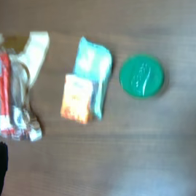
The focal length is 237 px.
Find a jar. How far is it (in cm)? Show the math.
Position in the image: (141, 76)
Opposite edges: (119, 75), (164, 75)
Size in the image = 164 − 119 = 45 px
Actual size ≈ 6.4 cm
Depth = focal length × actual size ÷ size in the image = 237 × 6.4 ÷ 45 = 33.7 cm
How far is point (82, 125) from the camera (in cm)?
45.0
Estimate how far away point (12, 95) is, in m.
0.490
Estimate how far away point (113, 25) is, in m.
0.441
